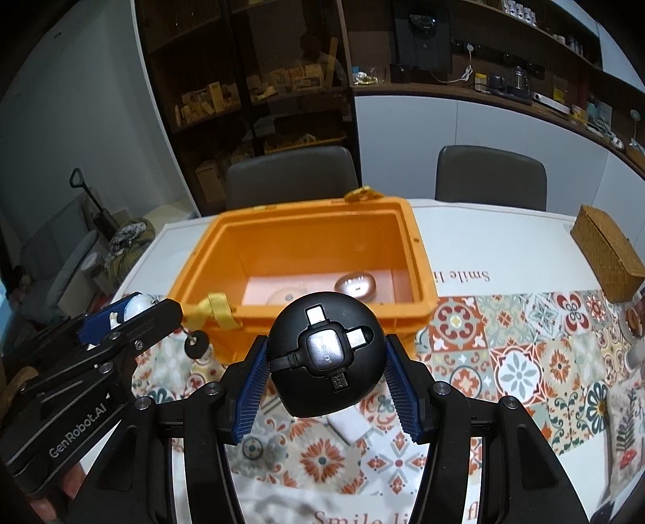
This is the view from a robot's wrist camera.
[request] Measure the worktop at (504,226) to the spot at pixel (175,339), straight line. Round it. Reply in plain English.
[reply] The distance is about 0.75 m.
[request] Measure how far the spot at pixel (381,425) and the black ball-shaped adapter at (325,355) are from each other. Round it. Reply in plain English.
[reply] The distance is about 0.23 m.
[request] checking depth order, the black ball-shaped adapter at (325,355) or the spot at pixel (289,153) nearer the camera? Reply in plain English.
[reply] The black ball-shaped adapter at (325,355) is in front.
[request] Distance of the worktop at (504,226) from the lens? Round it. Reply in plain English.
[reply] That's 0.48 m.
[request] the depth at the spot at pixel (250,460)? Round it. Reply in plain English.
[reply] 0.24 m.
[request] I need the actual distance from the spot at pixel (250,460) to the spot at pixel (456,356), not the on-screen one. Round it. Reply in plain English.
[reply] My estimate is 0.31 m.
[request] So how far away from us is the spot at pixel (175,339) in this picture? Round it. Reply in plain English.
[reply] Looks like 0.39 m.
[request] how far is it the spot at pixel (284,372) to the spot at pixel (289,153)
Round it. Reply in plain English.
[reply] 0.65 m
